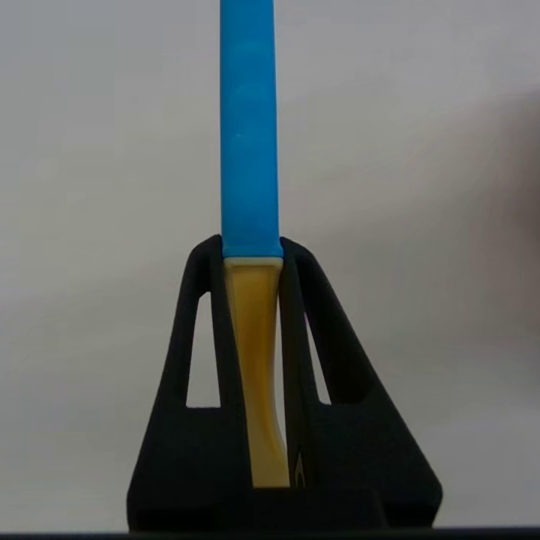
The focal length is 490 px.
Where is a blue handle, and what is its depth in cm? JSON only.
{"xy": [249, 94], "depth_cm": 11.0}
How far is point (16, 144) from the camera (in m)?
0.276
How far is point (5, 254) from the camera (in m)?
0.289
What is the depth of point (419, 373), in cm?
24.7
